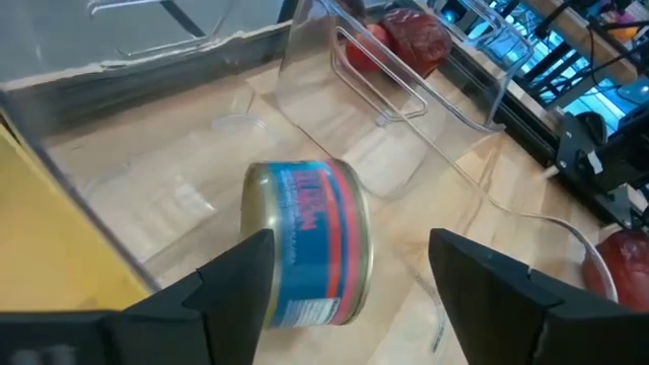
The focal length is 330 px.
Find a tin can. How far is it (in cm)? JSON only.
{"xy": [308, 238], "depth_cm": 12.8}
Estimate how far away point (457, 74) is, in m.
0.462
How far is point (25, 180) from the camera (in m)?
0.166
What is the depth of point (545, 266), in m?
0.330
